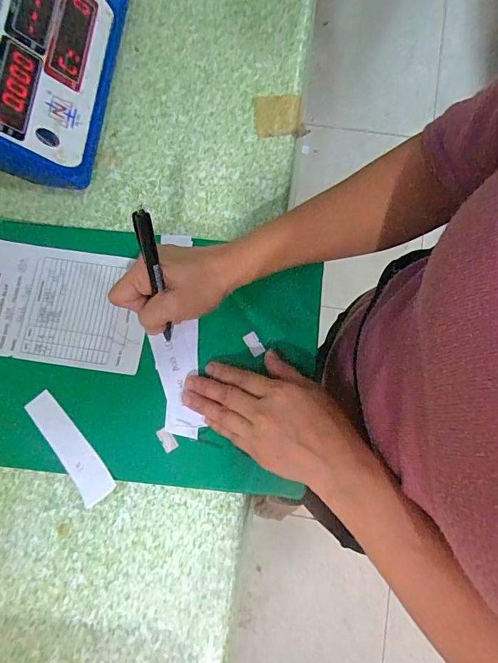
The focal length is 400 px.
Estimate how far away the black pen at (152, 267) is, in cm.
31.4
